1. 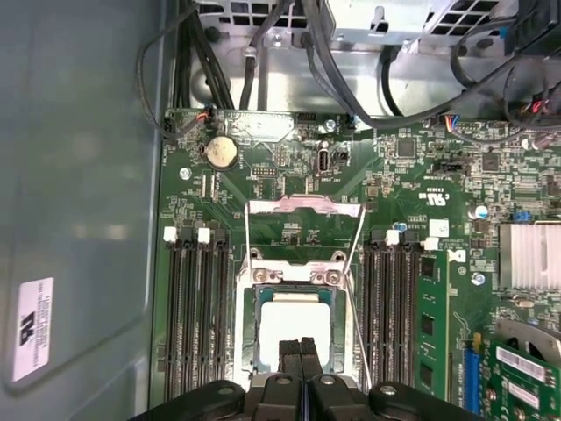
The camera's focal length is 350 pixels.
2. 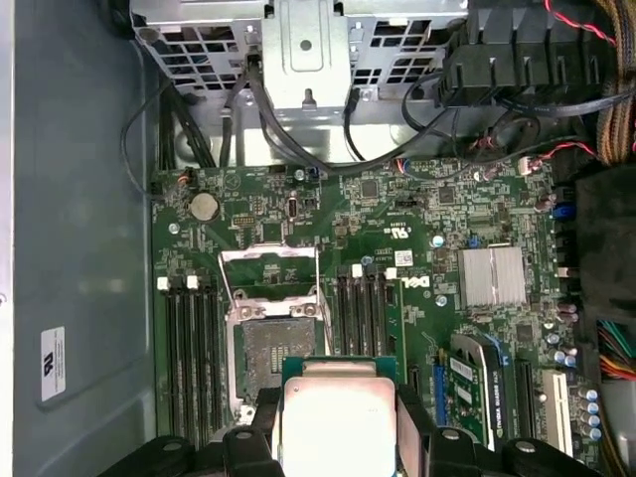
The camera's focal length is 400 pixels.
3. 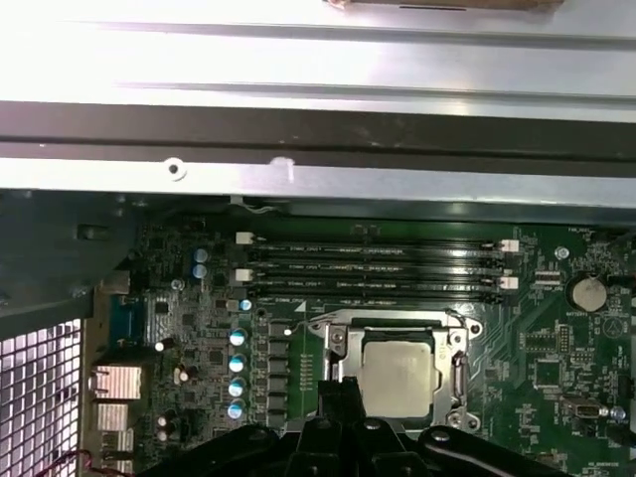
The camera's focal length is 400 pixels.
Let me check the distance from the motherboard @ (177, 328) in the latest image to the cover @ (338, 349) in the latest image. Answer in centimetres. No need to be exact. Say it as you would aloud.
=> nine centimetres
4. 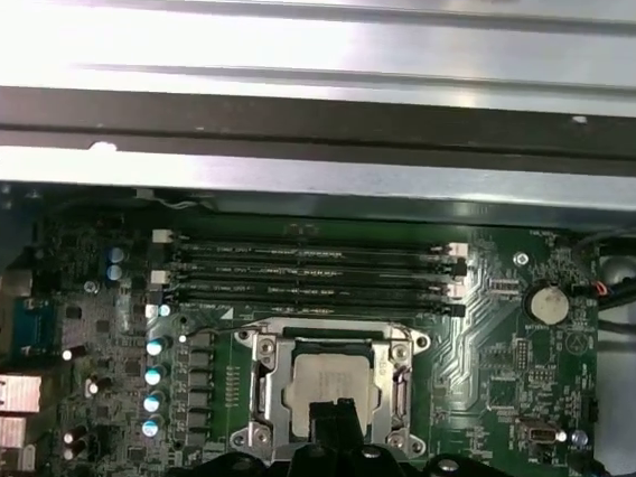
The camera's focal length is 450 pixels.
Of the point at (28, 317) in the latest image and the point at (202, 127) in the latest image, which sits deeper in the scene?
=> the point at (28, 317) in the latest image
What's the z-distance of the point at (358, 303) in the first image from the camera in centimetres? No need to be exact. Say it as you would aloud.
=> twenty-two centimetres
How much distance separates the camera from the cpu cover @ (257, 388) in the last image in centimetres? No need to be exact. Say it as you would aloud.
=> twenty-three centimetres
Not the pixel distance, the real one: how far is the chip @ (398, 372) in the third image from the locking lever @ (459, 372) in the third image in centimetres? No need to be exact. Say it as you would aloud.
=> four centimetres
